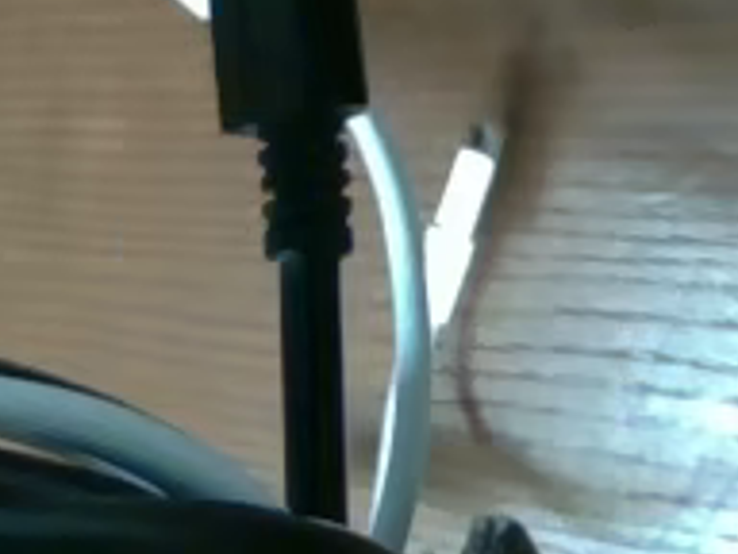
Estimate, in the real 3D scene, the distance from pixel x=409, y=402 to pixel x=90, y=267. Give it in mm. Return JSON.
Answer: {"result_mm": 77}
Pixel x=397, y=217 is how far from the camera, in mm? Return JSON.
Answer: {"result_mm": 187}
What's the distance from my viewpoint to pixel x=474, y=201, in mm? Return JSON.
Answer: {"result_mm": 187}
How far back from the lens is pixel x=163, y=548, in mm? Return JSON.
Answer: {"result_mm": 80}
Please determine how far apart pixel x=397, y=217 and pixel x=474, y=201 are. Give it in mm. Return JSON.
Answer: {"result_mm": 12}
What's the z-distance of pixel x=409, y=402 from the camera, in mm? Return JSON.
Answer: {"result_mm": 192}
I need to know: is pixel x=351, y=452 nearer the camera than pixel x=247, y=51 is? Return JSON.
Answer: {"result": false}
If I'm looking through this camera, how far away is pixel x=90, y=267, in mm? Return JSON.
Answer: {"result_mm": 236}
